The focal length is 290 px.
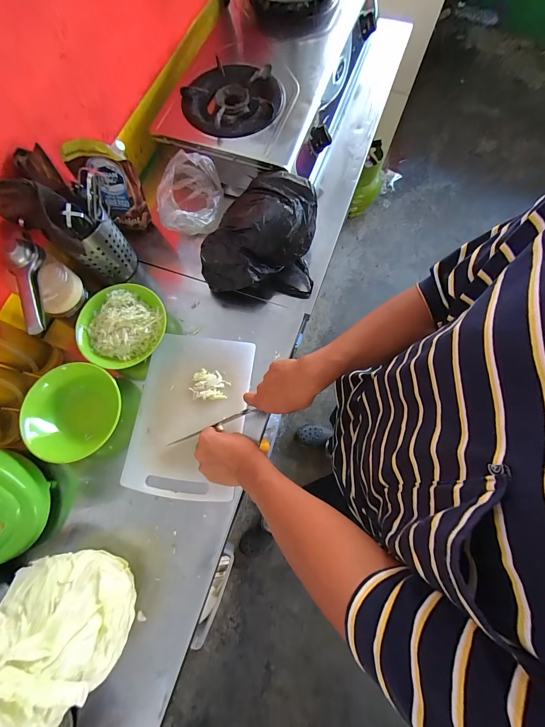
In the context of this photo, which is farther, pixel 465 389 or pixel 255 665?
pixel 255 665

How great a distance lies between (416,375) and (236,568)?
1.23 metres

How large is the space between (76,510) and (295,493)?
70.6cm

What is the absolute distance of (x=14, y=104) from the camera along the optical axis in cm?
44.5

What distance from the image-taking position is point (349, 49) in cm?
74.0

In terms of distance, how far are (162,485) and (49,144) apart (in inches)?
24.77

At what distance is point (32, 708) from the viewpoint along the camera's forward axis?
1.079 feet

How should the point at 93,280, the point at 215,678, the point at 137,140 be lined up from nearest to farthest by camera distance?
the point at 93,280 < the point at 137,140 < the point at 215,678

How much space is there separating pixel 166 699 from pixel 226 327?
628mm

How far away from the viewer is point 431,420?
0.927 feet

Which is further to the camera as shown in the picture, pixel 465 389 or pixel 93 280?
pixel 93 280

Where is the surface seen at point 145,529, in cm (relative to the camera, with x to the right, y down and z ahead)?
(-22.5, 29.4, 52.0)

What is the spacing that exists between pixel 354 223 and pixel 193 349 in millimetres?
1360

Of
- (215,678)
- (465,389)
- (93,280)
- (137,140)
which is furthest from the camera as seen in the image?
(215,678)

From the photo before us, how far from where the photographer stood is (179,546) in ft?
1.68

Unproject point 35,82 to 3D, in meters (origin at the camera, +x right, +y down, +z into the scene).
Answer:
(-0.370, -0.438, 0.459)

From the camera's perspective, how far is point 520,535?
160 mm

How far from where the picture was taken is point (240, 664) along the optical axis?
1.10 metres

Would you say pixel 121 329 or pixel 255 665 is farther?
pixel 255 665

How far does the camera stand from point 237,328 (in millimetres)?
619

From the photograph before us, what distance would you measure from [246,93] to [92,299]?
54.4 centimetres

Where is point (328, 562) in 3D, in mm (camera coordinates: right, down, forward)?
(53, 187, 277)

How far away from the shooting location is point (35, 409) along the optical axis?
0.50m
